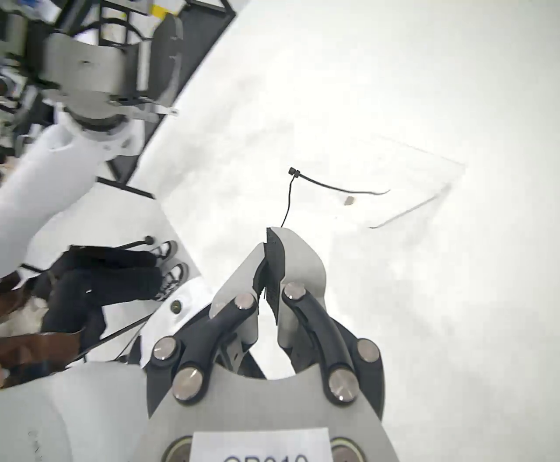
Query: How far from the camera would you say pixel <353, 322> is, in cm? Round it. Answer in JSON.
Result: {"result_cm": 25}
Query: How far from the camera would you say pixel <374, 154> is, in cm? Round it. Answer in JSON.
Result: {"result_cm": 26}
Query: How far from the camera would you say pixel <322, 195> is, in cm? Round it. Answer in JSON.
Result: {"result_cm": 28}
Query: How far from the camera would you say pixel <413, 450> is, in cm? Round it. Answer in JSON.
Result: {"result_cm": 20}
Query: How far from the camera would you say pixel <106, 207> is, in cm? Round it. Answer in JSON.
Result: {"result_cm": 147}
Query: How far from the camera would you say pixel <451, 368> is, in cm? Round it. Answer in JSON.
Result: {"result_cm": 20}
